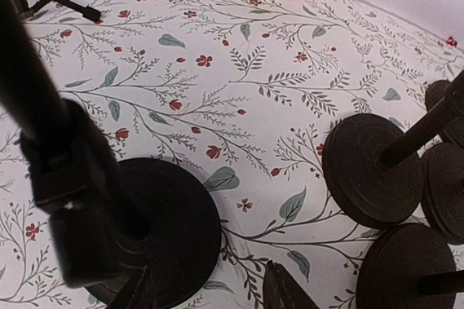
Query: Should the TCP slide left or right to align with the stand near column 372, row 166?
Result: Right.
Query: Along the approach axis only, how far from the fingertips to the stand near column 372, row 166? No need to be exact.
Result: About 11 centimeters.
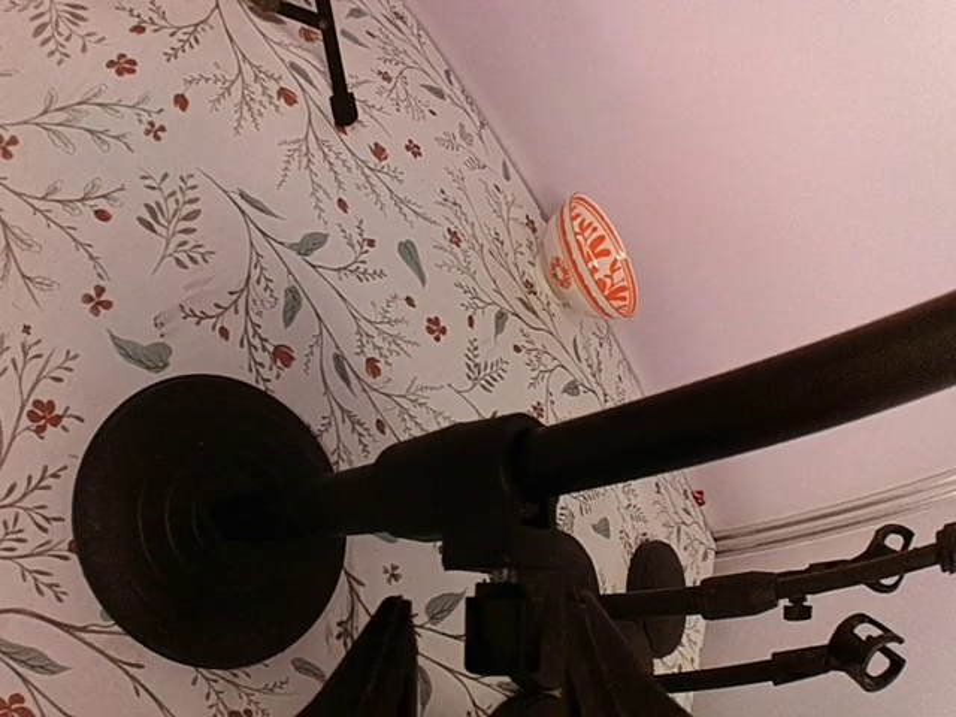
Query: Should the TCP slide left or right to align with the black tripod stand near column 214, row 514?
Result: Left.
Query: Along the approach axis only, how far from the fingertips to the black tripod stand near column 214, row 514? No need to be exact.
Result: About 6 centimeters.
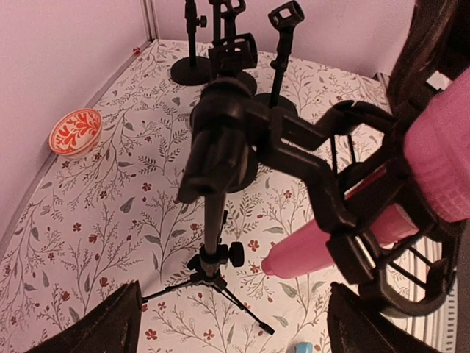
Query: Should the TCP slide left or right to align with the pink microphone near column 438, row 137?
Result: Right.
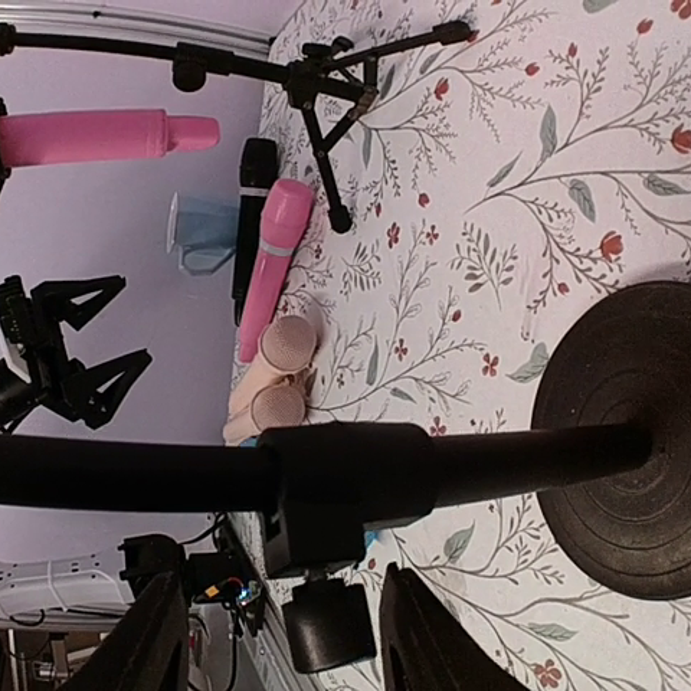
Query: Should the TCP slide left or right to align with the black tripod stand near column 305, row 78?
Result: Right.
